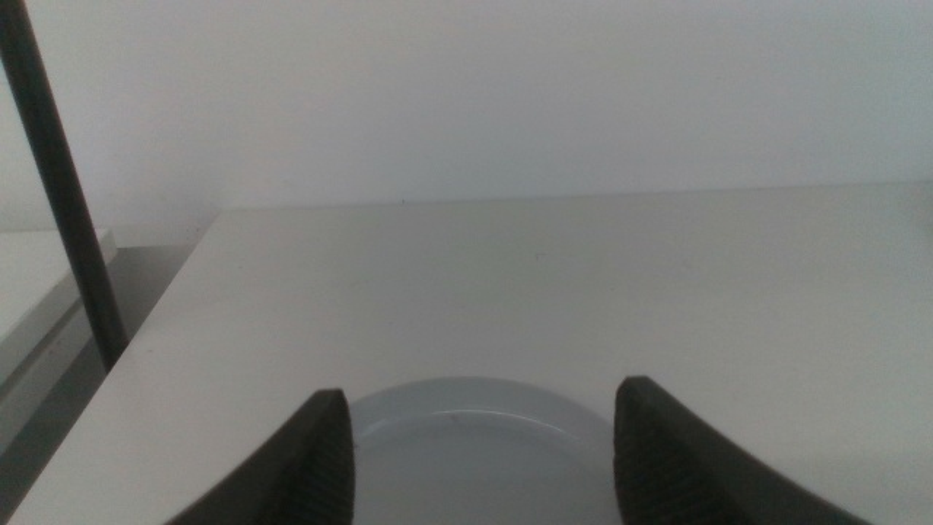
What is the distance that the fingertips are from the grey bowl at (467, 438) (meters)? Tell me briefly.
Distance from the claw tips to the grey bowl at (467, 438) is estimated at 0.245 m.
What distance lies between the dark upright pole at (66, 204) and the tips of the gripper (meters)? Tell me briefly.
Right now, the dark upright pole at (66, 204) is 0.380 m from the gripper tips.
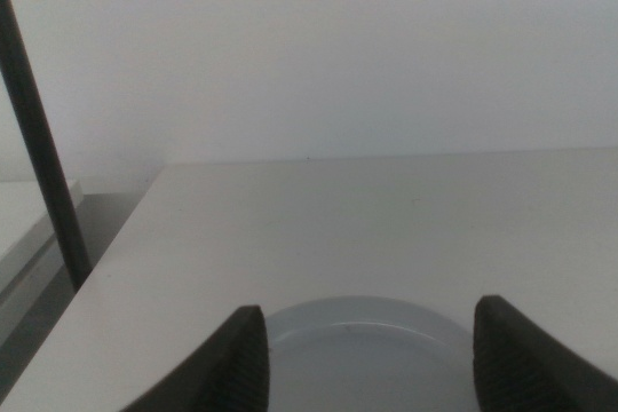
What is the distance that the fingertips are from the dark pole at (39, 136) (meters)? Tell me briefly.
Distance from the claw tips to the dark pole at (39, 136) is estimated at 0.376 m.
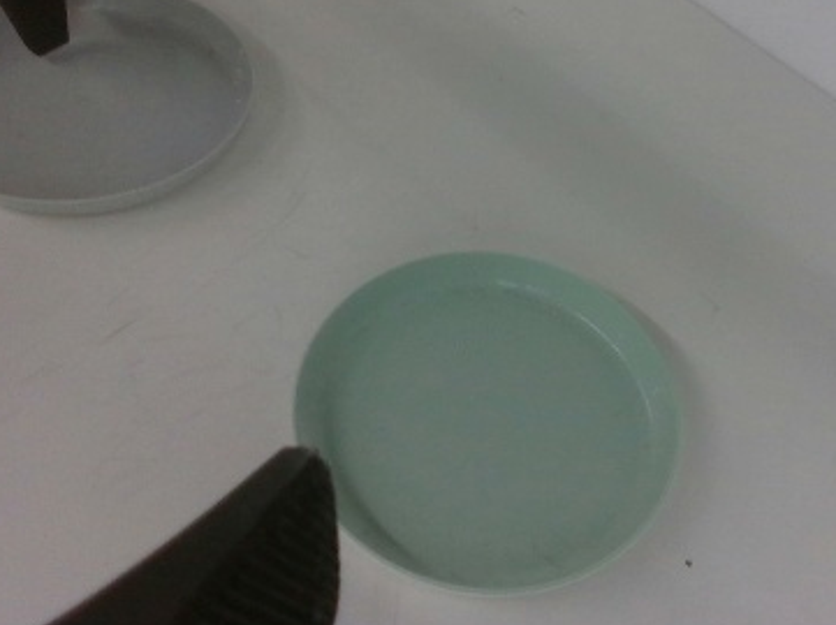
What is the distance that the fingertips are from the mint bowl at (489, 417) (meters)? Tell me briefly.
Distance from the claw tips to the mint bowl at (489, 417) is estimated at 0.412 m.
